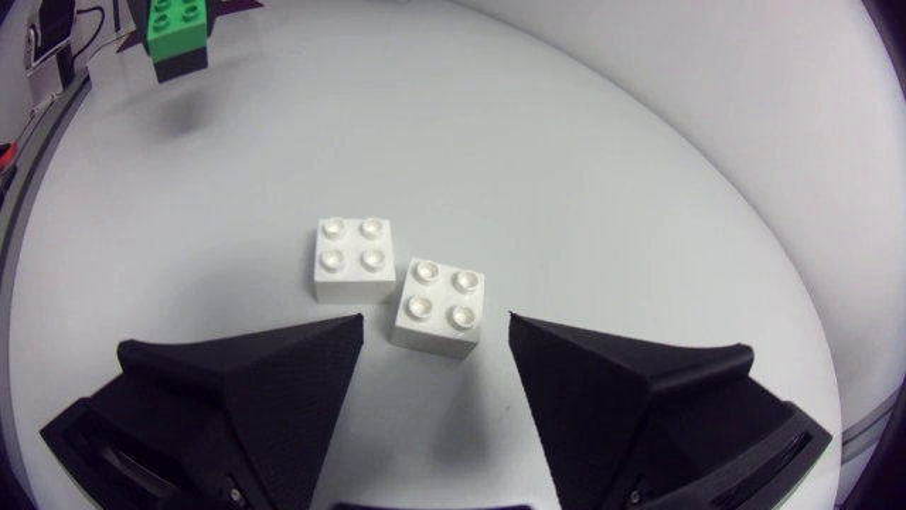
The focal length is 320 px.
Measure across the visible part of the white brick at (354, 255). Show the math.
Real span: about 3.6 cm
Edges: (354, 218), (354, 302)
Apparent span = 302 - 218 = 84 px
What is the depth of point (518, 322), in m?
0.111
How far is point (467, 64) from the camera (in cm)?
35.9
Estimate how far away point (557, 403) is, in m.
0.079
